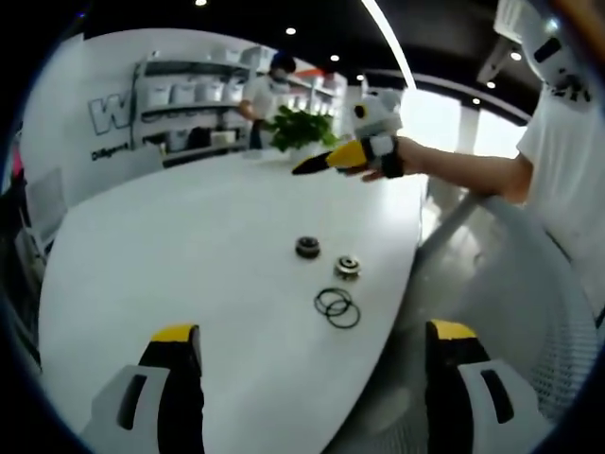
Between the spot at pixel [310, 186] and the spot at pixel [435, 136], the lens is nearest to the spot at pixel [310, 186].
Along the camera's viewing axis, the spot at pixel [331, 304] is 24.7 cm out.
The spot at pixel [437, 297] is at a depth of 24.6 cm.
Out of the spot at pixel [337, 229] and the spot at pixel [227, 112], closest to the camera is the spot at pixel [337, 229].
The spot at pixel [356, 94] sits 427.2 cm from the camera.
Measured in 3D, the distance from the spot at pixel [435, 136] to the spot at pixel [331, 304] is 528.9 cm.
